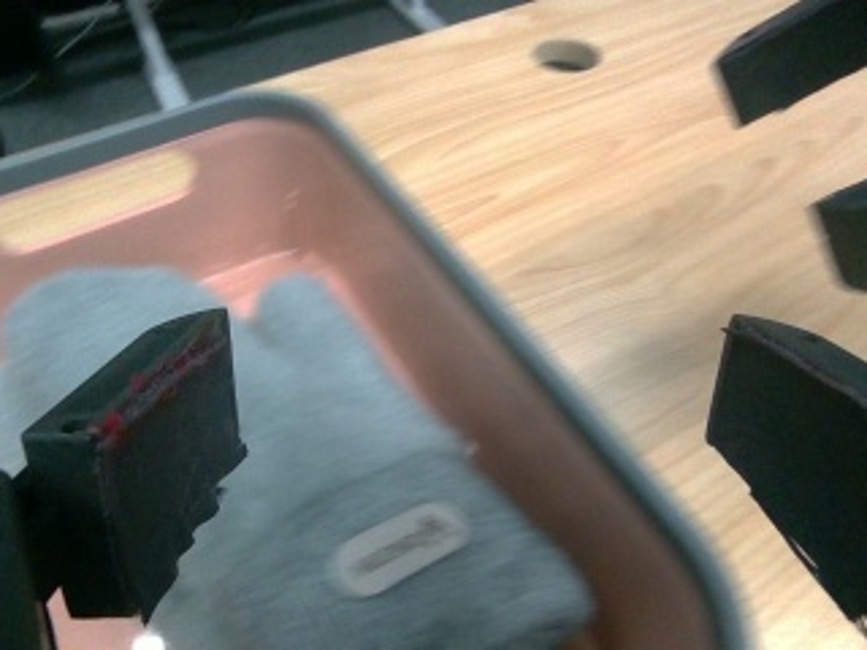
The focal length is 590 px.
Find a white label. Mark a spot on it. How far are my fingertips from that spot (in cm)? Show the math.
Where the fingertips would meet: at (470, 364), depth ~ 11.4 cm
White label: at (421, 534), depth ~ 15.5 cm
Ahead = object depth - fingertip depth = 15.5 - 11.4 = 4.1 cm
Right of the fingertips ~ -0.9 cm
Down from the fingertips ~ 4.8 cm
Distance = sqrt(ahead**2 + right**2 + down**2) = sqrt(4.1**2 + (-0.9)**2 + 4.8**2) = 6.4 cm
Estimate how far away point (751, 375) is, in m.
0.083
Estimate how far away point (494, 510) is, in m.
0.165
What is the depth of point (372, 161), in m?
0.223
